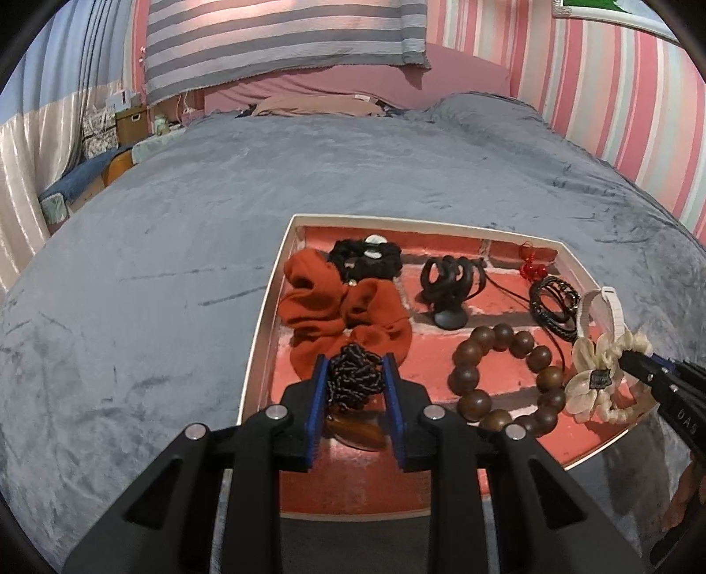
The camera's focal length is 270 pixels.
3D distance between the brown pendant located at (360,431) and the surface at (158,165):
738 mm
the orange scrunchie located at (339,313) to the grey blanket-covered bed located at (176,220) dist:
289 mm
camera range to the grey blanket-covered bed located at (176,220):
299 mm
estimated 3D distance, the black scrunchie located at (366,258) to the white tray located at (264,309):
109 mm
depth at the orange scrunchie located at (339,313):
158 mm
the white tray located at (264,309) depth (from camera):
159 mm
the brown pendant located at (360,431) camera range:
132 mm
the black scrunchie located at (366,258) camera depth:
238 mm
